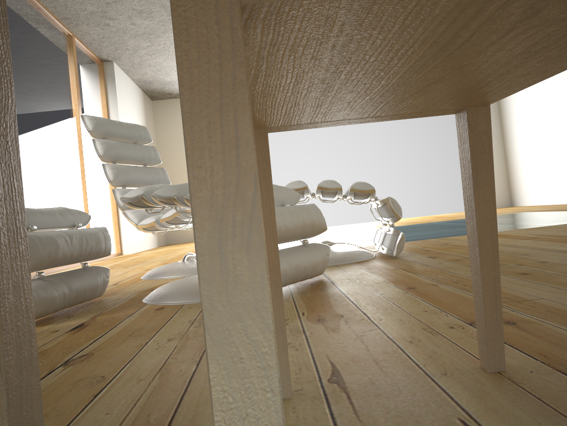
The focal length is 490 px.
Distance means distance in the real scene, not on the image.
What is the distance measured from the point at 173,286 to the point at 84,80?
4.44 metres

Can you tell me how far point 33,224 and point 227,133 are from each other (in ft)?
5.41

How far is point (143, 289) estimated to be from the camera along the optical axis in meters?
2.25

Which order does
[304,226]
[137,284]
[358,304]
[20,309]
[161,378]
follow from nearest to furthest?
1. [20,309]
2. [161,378]
3. [358,304]
4. [304,226]
5. [137,284]

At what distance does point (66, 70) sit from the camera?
5.02 m

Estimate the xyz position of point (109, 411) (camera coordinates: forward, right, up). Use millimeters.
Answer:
(739, -261, -320)

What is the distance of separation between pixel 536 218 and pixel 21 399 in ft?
15.4

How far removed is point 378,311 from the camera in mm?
1232

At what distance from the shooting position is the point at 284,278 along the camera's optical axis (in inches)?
65.5

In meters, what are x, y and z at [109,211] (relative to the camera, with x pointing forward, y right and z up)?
(5.92, -2.09, -0.16)

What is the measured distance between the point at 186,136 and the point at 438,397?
1.81ft

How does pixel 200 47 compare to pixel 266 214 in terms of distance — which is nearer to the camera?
pixel 200 47

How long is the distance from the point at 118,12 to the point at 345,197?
359 centimetres

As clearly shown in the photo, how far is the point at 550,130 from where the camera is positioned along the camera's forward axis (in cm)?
712

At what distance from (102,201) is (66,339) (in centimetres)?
466

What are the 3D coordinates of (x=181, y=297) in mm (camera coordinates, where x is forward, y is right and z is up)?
(1716, -357, -347)

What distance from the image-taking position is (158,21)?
204 inches

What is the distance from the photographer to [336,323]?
1150 millimetres

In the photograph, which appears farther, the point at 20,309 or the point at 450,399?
the point at 450,399

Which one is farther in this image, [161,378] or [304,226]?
[304,226]

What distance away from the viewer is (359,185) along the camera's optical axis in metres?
2.38

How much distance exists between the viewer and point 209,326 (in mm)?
274

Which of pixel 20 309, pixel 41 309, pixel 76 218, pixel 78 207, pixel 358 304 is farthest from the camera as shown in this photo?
pixel 78 207
